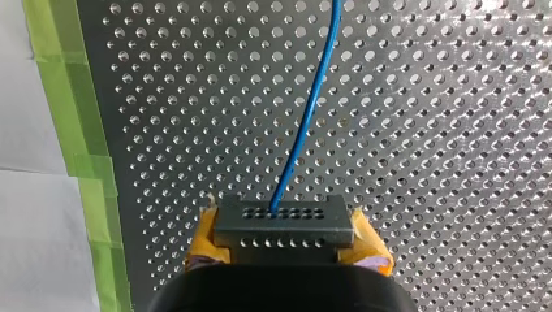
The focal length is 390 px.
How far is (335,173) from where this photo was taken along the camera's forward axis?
387 millimetres

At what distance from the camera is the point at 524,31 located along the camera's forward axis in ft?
1.051

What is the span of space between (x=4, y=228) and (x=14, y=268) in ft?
0.208

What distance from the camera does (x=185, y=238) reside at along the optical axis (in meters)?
0.436

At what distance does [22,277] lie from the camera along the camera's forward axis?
1.630ft

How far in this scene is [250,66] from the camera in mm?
350

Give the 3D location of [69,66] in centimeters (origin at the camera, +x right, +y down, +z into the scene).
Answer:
(-19.3, -9.3, 36.5)

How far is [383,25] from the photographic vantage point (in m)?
0.327

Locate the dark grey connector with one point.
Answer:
(283, 220)

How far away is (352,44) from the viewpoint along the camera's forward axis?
33.5cm

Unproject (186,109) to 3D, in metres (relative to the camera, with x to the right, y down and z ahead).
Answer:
(-0.087, -0.055, 0.377)

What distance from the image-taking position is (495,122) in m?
0.353

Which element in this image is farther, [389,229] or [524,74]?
[389,229]

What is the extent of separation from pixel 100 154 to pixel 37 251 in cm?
17.4

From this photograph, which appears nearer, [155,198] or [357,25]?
[357,25]

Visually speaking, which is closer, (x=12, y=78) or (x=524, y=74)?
(x=524, y=74)

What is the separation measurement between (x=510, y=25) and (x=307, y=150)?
0.648ft

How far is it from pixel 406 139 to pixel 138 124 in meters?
0.257

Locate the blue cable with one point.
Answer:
(306,117)
